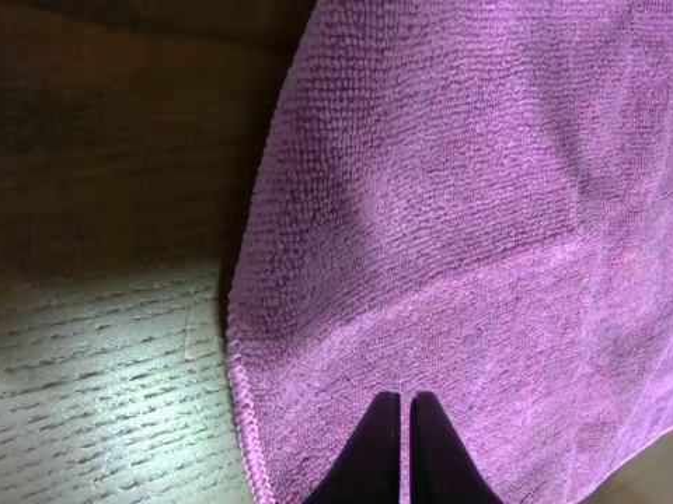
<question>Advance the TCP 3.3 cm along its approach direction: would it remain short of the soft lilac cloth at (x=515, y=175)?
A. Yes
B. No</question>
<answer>A.</answer>
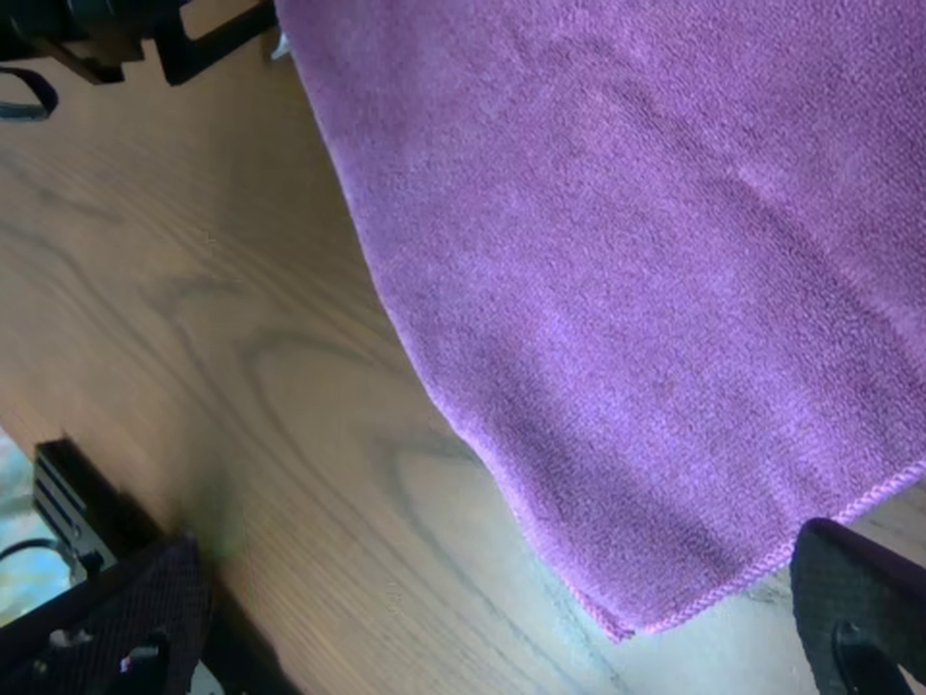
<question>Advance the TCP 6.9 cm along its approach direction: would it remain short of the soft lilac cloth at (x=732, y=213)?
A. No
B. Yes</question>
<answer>B.</answer>
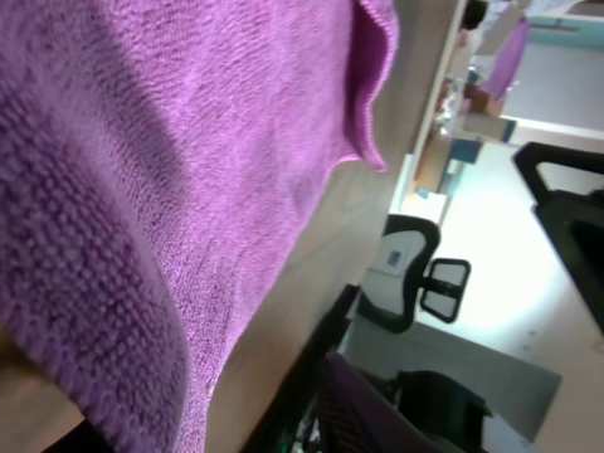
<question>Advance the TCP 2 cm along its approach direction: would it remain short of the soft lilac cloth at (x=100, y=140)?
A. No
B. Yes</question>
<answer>A.</answer>
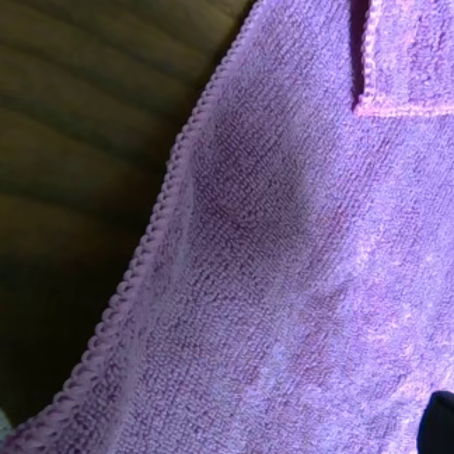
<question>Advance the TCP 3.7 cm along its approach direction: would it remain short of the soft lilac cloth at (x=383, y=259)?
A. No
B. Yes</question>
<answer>B.</answer>
